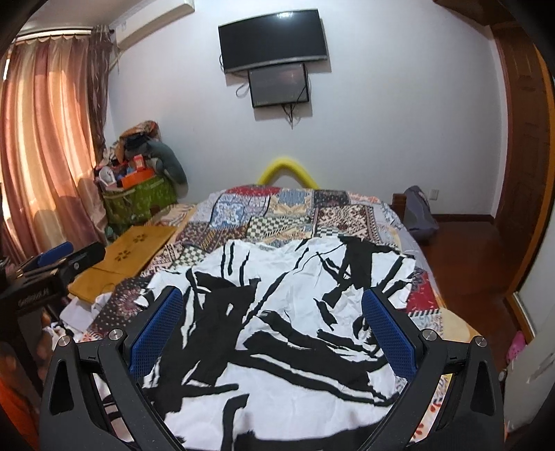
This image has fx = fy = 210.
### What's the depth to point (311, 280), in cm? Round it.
I'd say 38 cm.

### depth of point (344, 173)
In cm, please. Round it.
It's roughly 151 cm from the lens.

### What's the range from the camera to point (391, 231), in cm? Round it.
That's 62 cm.

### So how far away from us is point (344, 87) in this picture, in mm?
Roughly 1191 mm from the viewpoint.

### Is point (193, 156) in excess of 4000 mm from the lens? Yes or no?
no

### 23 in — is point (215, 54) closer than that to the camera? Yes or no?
no

